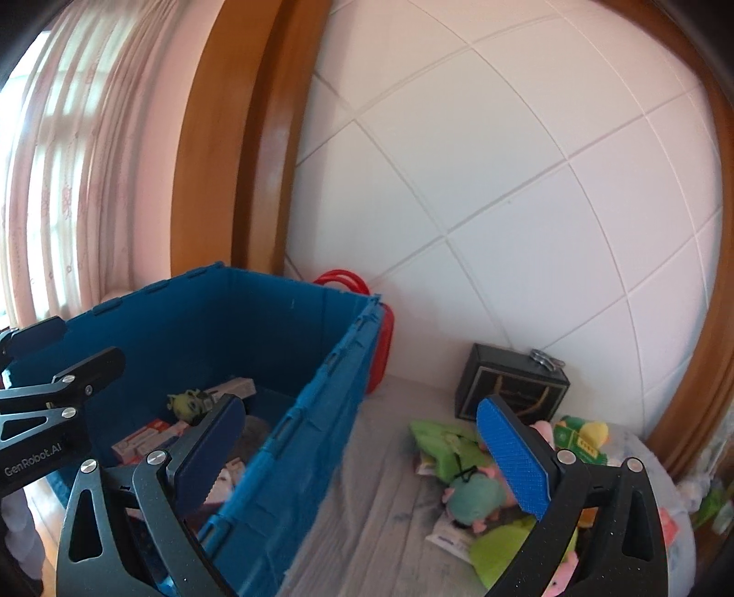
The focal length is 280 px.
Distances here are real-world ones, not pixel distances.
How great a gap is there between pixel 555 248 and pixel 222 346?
34.98 inches

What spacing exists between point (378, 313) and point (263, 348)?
0.31m

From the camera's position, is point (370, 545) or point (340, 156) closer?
point (370, 545)

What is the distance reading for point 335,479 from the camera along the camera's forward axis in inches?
18.11

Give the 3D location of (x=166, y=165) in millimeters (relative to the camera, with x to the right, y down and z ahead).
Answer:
(-849, -641, 883)

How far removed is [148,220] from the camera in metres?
0.99

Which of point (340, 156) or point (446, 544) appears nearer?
point (446, 544)

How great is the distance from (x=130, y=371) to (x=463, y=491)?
2.030ft

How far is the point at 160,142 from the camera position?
85.9cm

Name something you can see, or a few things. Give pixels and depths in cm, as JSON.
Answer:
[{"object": "teal plush", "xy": [475, 496], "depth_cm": 38.1}, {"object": "black box", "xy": [509, 391], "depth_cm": 61.5}, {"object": "cluttered tabletop", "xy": [367, 482], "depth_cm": 46.7}]

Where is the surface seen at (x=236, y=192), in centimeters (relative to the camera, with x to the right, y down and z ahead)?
(-33.1, -31.9, 64.7)

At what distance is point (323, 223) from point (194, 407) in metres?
0.57

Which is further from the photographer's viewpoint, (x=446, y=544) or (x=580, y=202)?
(x=580, y=202)

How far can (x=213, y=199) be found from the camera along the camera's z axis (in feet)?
2.18

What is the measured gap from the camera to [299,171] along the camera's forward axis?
0.73m

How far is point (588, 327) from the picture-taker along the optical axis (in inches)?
24.61

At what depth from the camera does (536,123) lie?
50.8 cm

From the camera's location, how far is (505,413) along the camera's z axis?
93 millimetres
